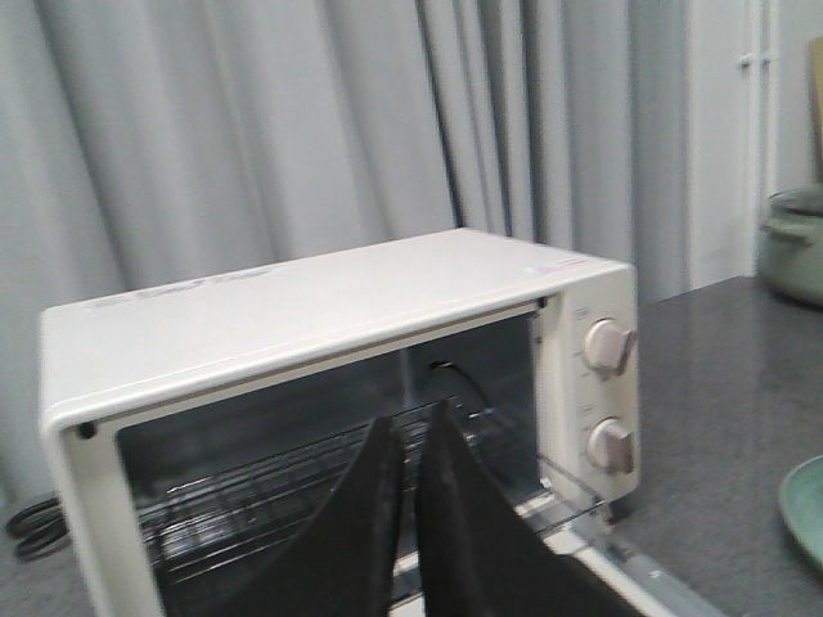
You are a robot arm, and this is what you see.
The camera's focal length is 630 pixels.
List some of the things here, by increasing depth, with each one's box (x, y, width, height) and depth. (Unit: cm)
- gray curtain: [0, 0, 685, 501]; 59.1 cm
- green pot: [759, 185, 64, 120]; 85.6 cm

